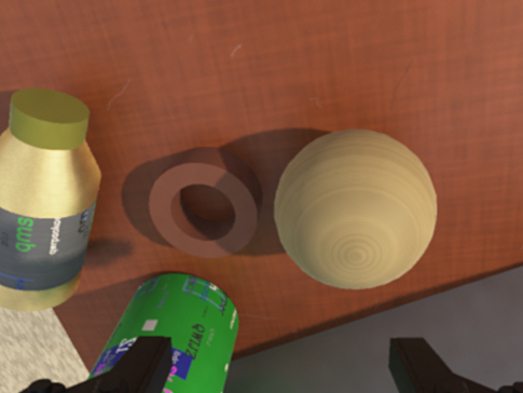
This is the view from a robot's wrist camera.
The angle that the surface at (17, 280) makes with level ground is 13°.
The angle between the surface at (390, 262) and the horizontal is 24°.
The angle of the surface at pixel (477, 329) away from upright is 0°.
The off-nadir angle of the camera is 30°.
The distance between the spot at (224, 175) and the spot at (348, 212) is 7.0 centimeters.
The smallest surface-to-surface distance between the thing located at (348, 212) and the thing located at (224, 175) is 1.4 centimeters.
